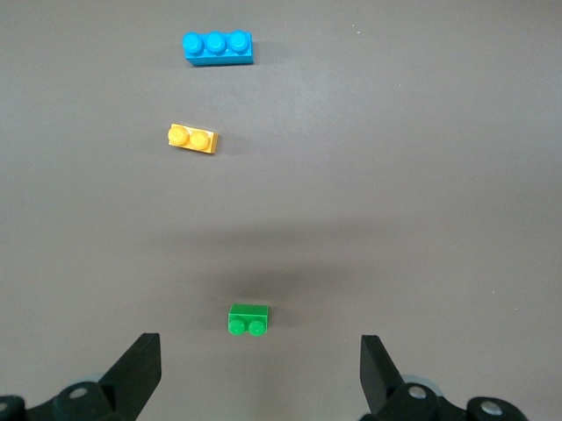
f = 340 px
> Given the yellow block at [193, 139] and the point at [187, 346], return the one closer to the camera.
yellow block at [193, 139]
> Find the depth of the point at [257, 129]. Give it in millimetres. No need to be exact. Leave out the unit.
532
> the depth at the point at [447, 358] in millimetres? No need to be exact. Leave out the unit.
606
